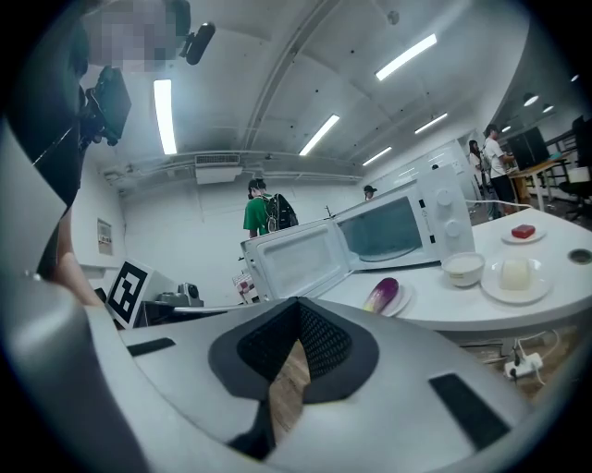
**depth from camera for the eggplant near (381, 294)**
The depth is 245 mm.

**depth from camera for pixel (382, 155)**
The depth is 4884 mm.

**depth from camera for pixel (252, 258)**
The depth is 363 mm.

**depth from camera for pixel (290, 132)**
The depth is 3219 mm.

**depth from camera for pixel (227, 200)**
The depth is 3036 mm.

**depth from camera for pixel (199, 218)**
The depth is 2629 mm.

